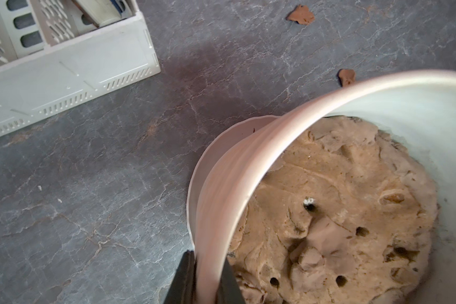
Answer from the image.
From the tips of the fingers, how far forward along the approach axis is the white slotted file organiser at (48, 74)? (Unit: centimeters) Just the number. 12
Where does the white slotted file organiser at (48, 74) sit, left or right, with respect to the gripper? left
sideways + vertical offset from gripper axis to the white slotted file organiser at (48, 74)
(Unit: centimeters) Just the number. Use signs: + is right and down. [-15, -8]
